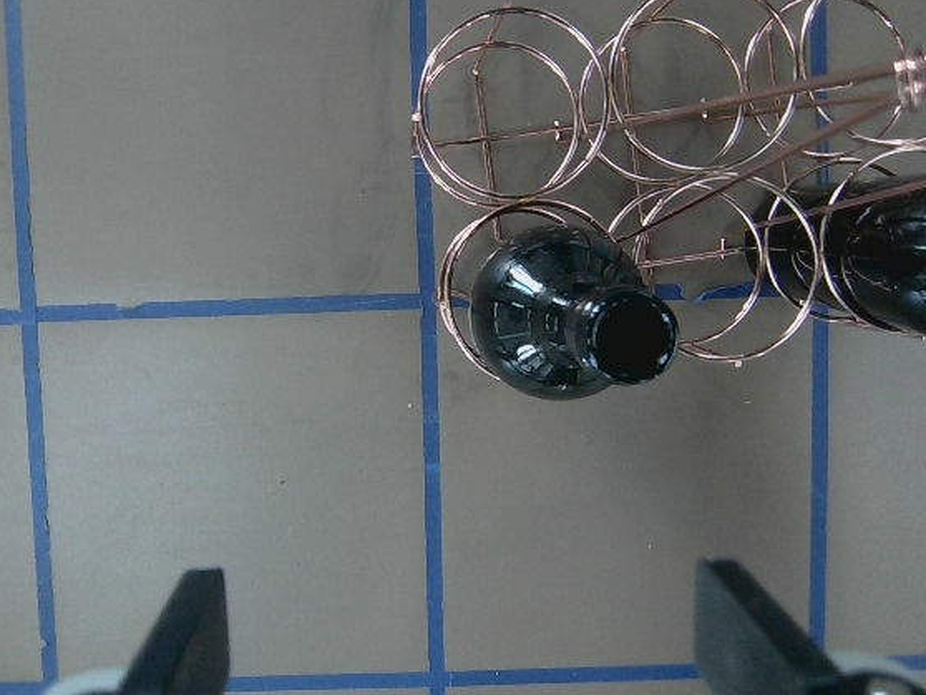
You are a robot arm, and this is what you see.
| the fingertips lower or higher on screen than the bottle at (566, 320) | lower |
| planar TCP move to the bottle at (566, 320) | right 4.1 cm, then up 4.3 cm |
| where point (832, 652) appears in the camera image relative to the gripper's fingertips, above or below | below |
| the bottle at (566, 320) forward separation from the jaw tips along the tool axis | 8.7 cm |
